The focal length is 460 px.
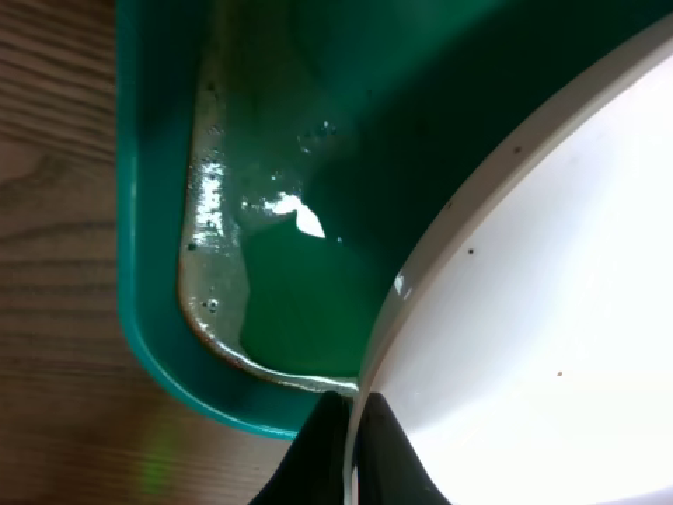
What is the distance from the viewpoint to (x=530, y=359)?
0.11m

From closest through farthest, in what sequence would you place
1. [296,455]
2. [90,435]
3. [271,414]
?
1. [296,455]
2. [271,414]
3. [90,435]

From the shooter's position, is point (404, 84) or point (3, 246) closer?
point (404, 84)

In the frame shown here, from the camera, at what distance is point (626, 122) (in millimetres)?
79

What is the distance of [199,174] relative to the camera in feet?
0.33

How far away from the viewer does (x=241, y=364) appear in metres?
0.14

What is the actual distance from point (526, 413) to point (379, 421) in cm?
6.4

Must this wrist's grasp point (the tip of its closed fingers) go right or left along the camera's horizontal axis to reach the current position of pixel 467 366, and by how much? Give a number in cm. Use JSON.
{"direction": "right", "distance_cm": 2.8}

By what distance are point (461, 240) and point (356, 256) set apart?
1.37 inches

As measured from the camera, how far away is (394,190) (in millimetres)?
105

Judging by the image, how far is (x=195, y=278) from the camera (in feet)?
0.38

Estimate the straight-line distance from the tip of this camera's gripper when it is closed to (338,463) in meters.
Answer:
0.03

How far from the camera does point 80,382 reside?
0.15m

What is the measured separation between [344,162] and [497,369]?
0.200 feet

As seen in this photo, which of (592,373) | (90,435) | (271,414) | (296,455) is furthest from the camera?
(90,435)

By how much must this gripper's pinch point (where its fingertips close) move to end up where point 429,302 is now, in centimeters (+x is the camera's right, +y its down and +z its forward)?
(1.7, -2.4, -0.3)

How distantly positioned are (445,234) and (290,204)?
37 millimetres

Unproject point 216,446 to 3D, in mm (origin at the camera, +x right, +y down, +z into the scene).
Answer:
(-45, 74, 174)

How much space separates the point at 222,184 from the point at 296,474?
64 mm

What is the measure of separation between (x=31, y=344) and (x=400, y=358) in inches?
4.52

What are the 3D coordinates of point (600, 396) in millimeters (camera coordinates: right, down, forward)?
(74, 40, 124)

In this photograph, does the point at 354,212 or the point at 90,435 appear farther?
the point at 90,435

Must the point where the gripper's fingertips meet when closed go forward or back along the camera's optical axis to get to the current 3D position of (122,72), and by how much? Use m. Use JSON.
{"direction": "back", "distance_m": 0.018}

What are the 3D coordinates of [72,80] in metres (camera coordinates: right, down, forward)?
(-0.054, -0.035, 0.093)

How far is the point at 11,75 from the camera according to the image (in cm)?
9.3

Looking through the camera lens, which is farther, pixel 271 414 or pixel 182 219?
pixel 271 414

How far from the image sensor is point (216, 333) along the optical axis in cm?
12.8
